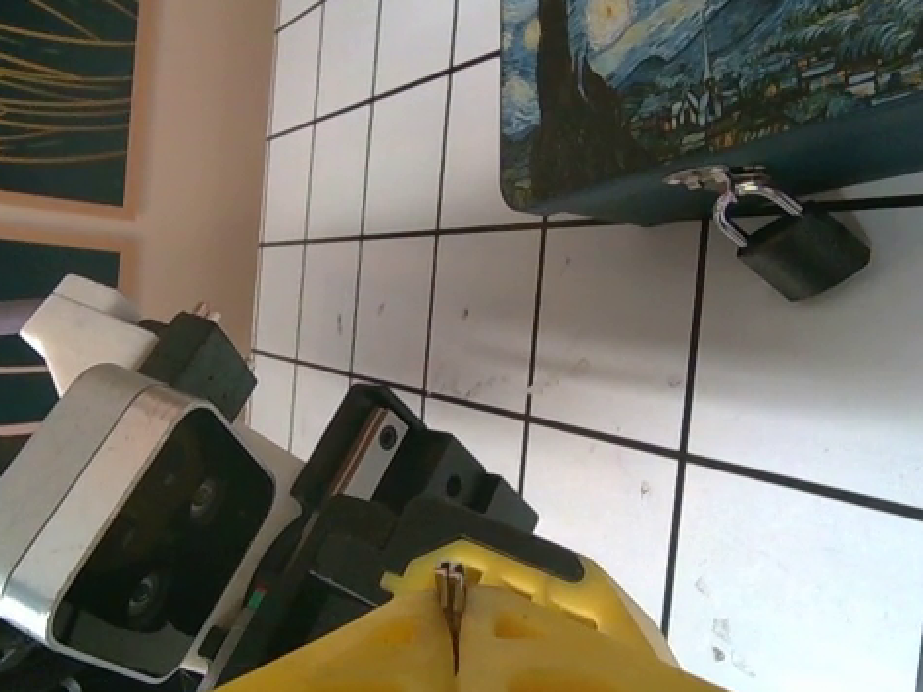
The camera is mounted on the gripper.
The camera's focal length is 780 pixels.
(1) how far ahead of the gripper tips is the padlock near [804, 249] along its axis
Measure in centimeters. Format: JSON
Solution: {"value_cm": 17.5}
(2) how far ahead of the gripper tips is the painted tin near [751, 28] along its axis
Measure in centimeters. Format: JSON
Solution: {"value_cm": 16.6}
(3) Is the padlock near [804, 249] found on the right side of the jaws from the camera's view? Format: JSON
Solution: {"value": true}
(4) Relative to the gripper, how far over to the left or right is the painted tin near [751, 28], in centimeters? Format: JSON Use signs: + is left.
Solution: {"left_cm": -8.6}
